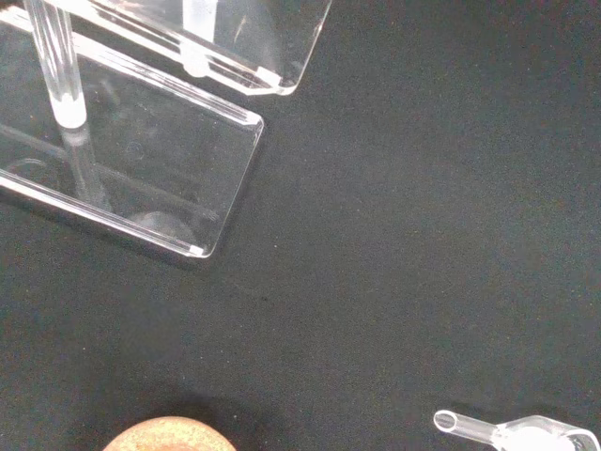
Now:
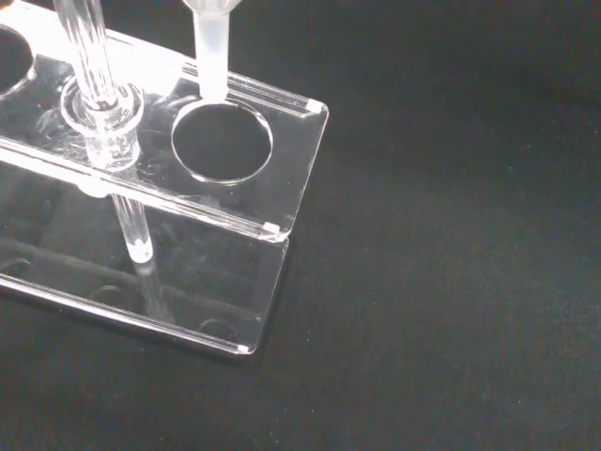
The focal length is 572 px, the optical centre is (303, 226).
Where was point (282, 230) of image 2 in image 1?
[284, 84]
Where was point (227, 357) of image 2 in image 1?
[176, 259]
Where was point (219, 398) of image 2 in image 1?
[161, 307]
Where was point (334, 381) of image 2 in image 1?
[303, 298]
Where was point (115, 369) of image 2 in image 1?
[29, 260]
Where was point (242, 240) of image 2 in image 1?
[205, 114]
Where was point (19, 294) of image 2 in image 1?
out of view
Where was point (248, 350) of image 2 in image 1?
[202, 254]
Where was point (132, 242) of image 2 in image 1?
[59, 97]
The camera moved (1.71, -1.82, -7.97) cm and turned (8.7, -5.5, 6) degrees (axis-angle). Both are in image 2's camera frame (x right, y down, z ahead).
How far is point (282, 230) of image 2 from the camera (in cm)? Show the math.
In image 1: (284, 84)
Lens distortion: small
With the camera's turn undone = (284, 84) rotated by (-8.7, 5.5, -6) degrees = (329, 173)
Shift in y = 173 − 230 = -57 px
Pixels from centre = 173 − 226 = -53 px
Depth = (focal length × move down − pixels from centre × move ahead) ÷ shift = (572 × (-1.82) − (-53) × (-7.97)) ÷ (-57) = (-1041.04 − 422.41) ÷ (-57) = -1463.45 ÷ (-57) = 25.7 cm
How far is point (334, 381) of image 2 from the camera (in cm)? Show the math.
In image 1: (303, 298)
Lens distortion: small
With the camera's turn undone = (303, 298) rotated by (-8.7, 5.5, -6) degrees = (371, 386)
Shift in x = 371 − 334 = 37 px
Pixels from centre = 371 − 303 = 68 px
Depth = (focal length × move right − pixels from centre × move ahead) ÷ shift = (572 × 1.71 − 68 × (-7.97)) ÷ 37 = (978.12 − (-541.96)) ÷ 37 = 1520.08 ÷ 37 = 41.1 cm
